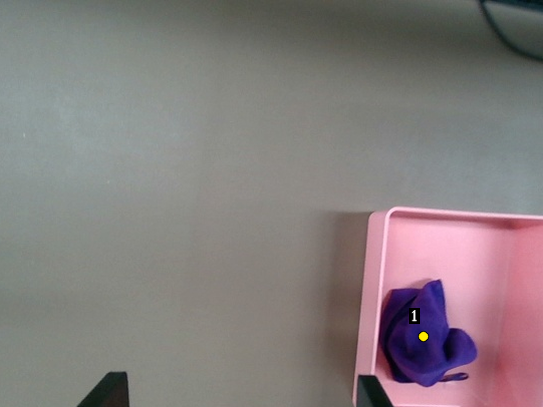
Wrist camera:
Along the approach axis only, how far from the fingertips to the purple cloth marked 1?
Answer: 33.5 cm.
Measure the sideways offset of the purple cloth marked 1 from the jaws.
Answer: 21.3 cm right or so.
